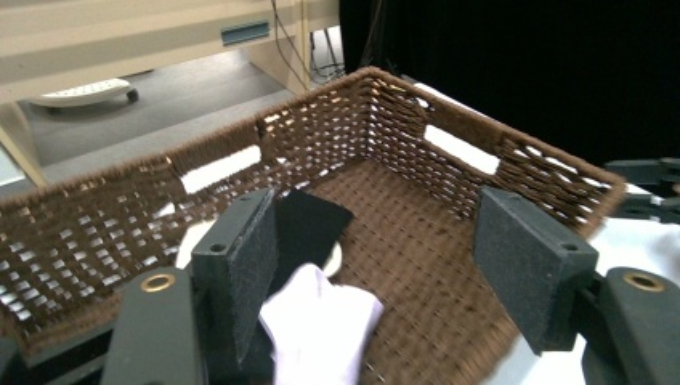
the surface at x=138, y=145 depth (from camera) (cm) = 147.5
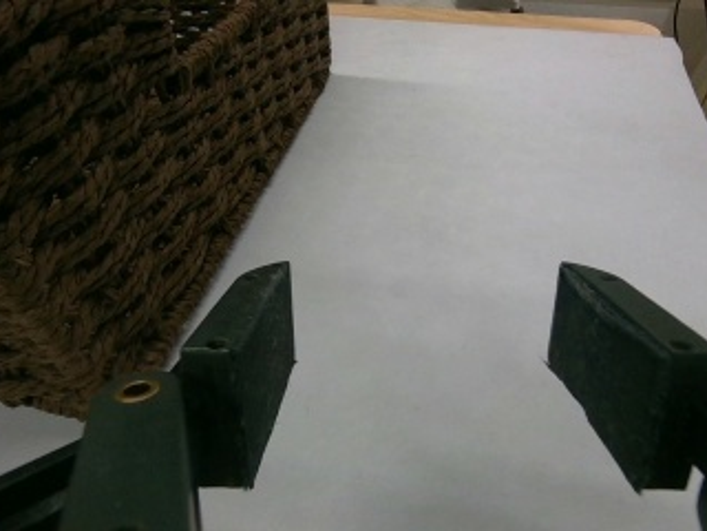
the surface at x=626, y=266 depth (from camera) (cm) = 18.7
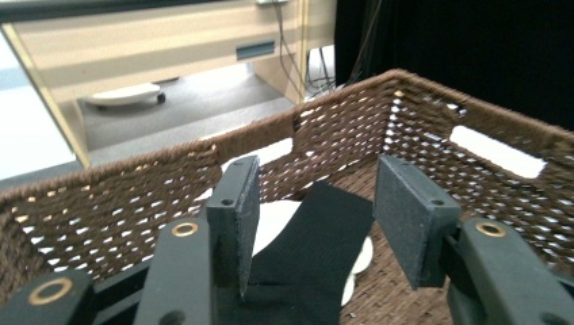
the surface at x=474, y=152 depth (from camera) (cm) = 29.7
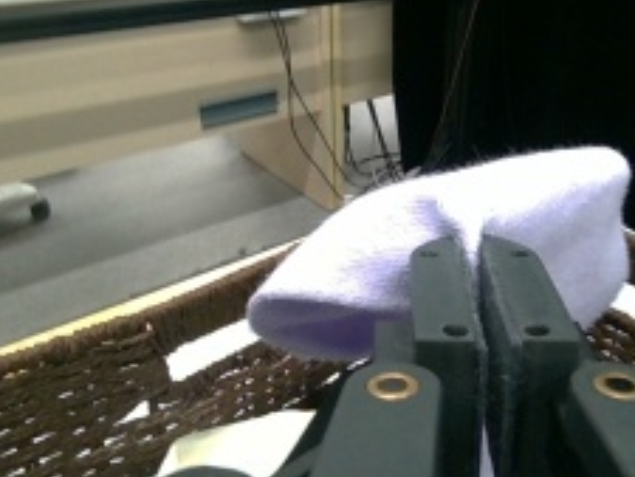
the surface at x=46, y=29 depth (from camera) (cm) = 107.7
